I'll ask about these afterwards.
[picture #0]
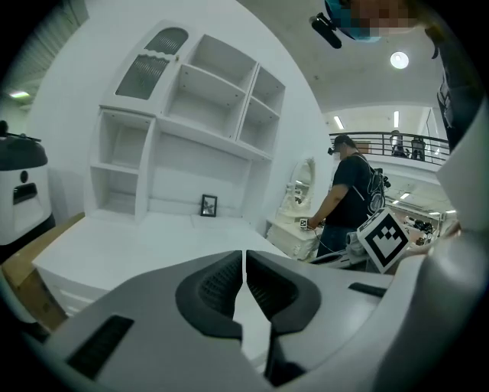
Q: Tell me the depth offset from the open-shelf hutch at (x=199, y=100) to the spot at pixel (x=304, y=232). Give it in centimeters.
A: The gap is 40.7 centimetres.
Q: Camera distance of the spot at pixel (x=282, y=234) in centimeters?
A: The camera is 107.5 centimetres from the spot at pixel (x=282, y=234).
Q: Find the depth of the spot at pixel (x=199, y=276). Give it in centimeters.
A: Looks like 6.0 centimetres.
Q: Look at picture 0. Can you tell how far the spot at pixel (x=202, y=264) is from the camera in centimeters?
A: Estimated at 7.6 centimetres.
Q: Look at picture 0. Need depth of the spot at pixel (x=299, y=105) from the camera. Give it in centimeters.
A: It's roughly 121.0 centimetres from the lens.
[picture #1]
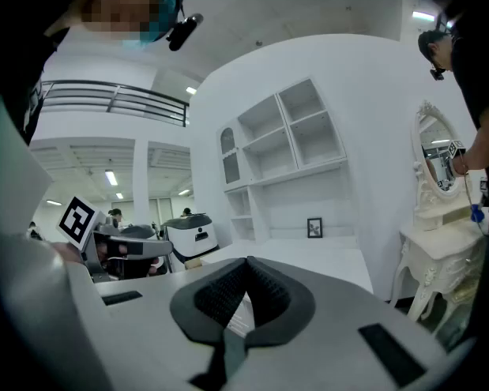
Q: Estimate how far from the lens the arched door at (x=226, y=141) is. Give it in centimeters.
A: About 113.2 centimetres.
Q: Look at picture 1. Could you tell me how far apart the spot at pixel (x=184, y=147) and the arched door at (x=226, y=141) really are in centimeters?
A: Best guess: 154.3 centimetres.
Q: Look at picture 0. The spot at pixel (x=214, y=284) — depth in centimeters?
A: Looks like 6.6 centimetres.
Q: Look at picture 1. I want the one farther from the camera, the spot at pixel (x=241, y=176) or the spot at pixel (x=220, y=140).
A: The spot at pixel (x=220, y=140) lies farther out.
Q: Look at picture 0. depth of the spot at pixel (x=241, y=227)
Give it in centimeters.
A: 83.3 centimetres, roughly.
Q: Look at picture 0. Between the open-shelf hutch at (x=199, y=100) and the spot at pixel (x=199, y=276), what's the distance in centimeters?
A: ~97.6 centimetres
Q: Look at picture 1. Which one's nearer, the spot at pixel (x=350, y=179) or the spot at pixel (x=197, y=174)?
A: The spot at pixel (x=350, y=179), by the look of it.
